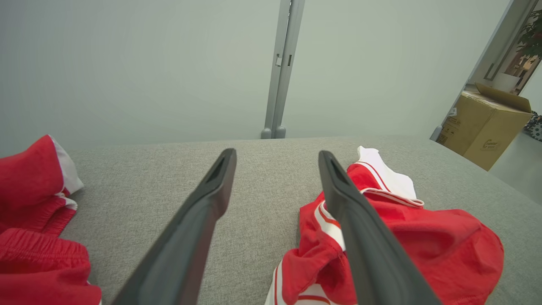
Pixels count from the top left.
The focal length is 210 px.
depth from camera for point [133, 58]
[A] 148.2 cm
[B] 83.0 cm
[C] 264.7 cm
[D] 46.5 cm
D
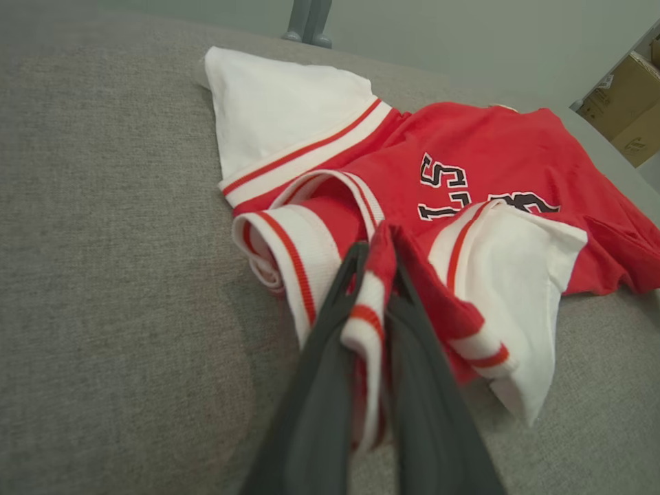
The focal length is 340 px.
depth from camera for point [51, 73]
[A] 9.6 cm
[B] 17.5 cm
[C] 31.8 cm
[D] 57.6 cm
B
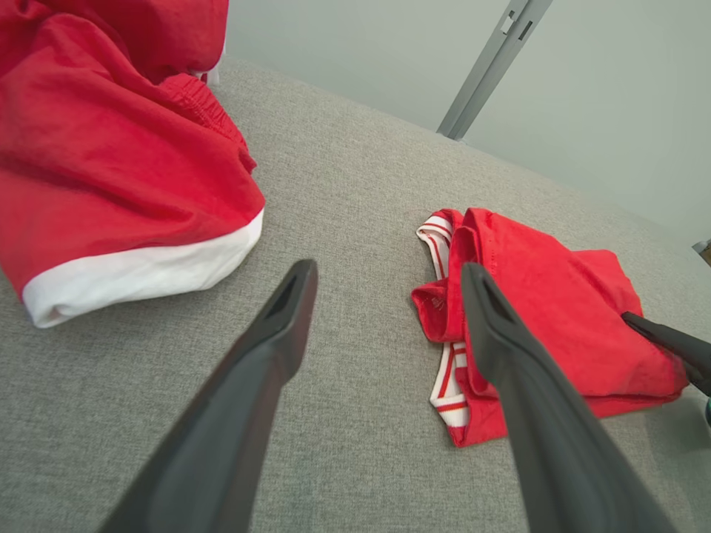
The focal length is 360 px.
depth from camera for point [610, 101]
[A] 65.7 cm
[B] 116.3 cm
A
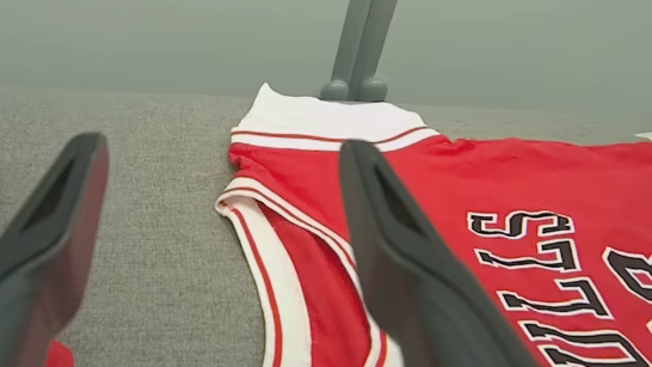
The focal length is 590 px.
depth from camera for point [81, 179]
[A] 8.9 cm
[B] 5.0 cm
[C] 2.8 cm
A
